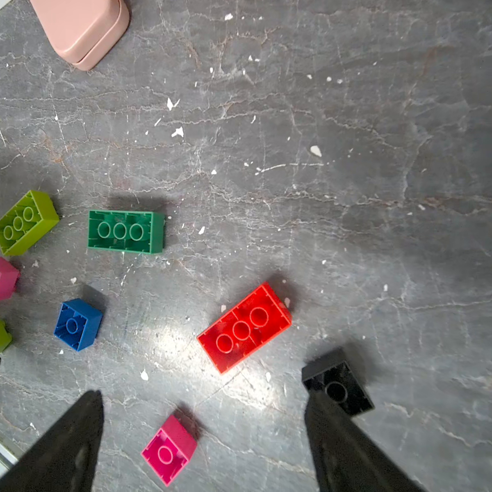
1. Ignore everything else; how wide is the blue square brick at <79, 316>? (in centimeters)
It's about 3.9 centimeters across.
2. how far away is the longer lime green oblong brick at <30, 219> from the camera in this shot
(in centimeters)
The longer lime green oblong brick at <30, 219> sits about 26.7 centimeters away.
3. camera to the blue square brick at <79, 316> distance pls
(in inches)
It's about 10.1 inches away.
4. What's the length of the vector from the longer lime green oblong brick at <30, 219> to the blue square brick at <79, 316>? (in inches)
Somewhere around 4.0 inches.
